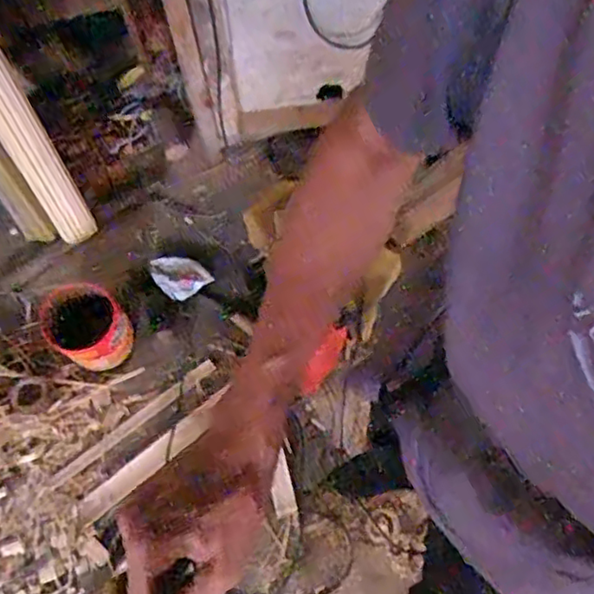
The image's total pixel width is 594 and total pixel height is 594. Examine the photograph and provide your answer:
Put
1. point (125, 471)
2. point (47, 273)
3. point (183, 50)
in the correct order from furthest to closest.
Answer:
1. point (47, 273)
2. point (125, 471)
3. point (183, 50)

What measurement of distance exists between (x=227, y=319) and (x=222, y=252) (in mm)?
151

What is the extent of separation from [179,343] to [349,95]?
0.619 meters

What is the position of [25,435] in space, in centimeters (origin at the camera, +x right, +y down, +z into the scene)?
(-53.2, 27.2, 122.3)

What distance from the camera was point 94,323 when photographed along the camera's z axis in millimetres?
1329

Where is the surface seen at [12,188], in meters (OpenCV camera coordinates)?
(-0.609, -0.233, 1.335)

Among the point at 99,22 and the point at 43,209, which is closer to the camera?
the point at 99,22

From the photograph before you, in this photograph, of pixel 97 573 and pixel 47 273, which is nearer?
pixel 97 573

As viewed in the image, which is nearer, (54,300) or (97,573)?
(97,573)

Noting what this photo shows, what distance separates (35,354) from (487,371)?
3.729ft

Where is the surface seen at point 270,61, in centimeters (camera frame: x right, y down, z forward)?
(-4.8, -43.2, 114.6)

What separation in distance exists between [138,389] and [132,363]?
5.6 cm

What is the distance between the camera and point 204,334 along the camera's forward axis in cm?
132.4

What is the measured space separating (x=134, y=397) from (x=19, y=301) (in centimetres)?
33.0

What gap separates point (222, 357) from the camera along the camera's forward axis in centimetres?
132.0

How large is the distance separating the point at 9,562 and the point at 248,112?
983 millimetres

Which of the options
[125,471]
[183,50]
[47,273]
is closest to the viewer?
[183,50]

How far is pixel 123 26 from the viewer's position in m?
1.261

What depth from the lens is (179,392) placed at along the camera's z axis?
1291 millimetres

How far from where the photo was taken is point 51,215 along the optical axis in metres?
1.324

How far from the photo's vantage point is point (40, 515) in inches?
47.26

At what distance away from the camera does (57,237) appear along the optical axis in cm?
138.6

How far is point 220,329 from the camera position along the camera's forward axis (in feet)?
4.353
